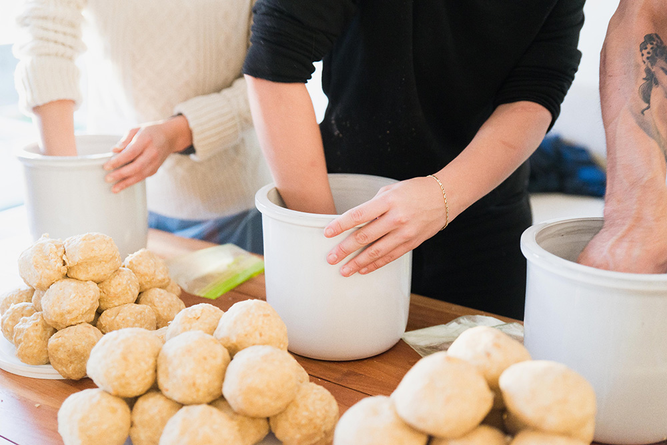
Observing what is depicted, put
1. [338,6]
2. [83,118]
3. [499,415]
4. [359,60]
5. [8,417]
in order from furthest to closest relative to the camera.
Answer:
[83,118], [359,60], [338,6], [8,417], [499,415]

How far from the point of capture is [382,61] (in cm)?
106

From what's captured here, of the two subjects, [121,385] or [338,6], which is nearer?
[121,385]

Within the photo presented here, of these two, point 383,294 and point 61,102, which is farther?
point 61,102

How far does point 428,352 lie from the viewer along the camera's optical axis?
0.88 m

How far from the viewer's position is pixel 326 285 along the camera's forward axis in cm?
81

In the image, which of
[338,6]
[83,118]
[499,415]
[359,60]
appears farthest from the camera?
[83,118]

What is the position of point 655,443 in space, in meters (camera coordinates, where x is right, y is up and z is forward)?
(0.39, -0.27, 0.68)

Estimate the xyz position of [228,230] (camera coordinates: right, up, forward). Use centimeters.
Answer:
(-29, -2, 154)

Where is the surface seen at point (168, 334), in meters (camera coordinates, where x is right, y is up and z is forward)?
(-0.19, -0.13, 0.66)

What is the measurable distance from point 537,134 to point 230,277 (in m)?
0.64

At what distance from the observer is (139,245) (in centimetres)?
110

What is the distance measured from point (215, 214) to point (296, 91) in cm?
77

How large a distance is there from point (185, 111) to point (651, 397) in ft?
3.49

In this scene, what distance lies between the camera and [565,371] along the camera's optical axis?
0.46 m

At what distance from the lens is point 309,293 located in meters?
0.82

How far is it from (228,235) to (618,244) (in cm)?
106

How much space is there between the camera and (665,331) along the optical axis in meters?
0.62

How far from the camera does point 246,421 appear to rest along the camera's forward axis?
1.89 ft

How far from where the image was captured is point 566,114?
3.25 m

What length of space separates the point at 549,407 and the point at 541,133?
654 mm

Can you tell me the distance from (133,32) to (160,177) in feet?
1.21
